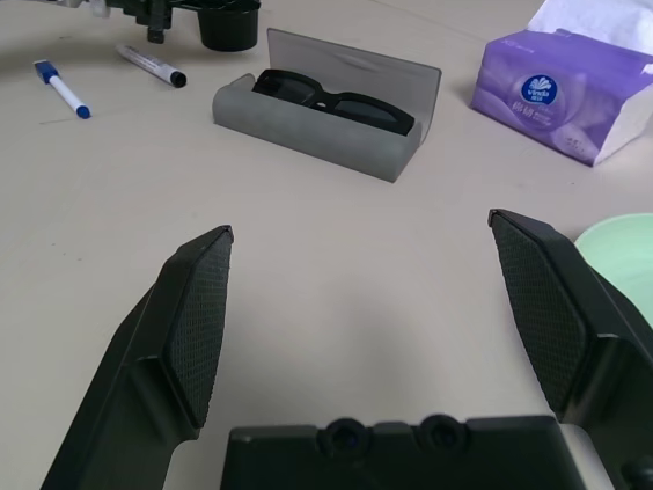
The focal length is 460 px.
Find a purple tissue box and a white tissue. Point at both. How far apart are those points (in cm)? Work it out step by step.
Purple tissue box: pixel (577, 93), depth ~ 34.1 cm
White tissue: pixel (594, 4), depth ~ 36.8 cm
Offset in the image plane ~ 8.5 cm
Depth offset = 36.8 - 34.1 = 2.7 cm
Distance = sqrt(offset in the image plane**2 + depth offset**2) = sqrt(8.5**2 + 2.7**2) = 8.9 cm
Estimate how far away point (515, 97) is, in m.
0.38
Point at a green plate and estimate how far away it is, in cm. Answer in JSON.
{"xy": [648, 255], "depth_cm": 27.2}
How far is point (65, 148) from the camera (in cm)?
31.6
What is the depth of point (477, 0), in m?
0.69
